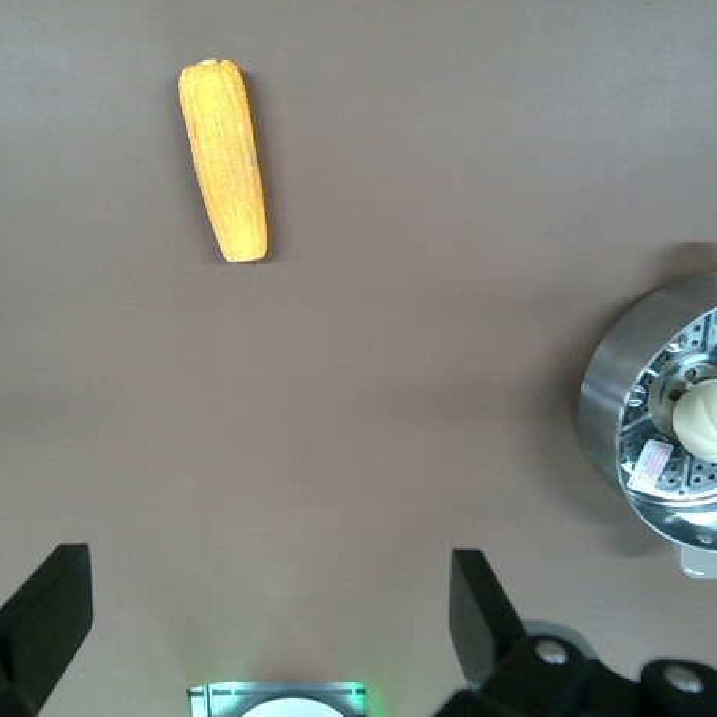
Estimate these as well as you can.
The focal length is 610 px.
What depth would a depth sensor at the camera report for the corn?
=> 453 mm
need width of the corn
=> 49 mm
Whats the length of the corn
=> 154 mm
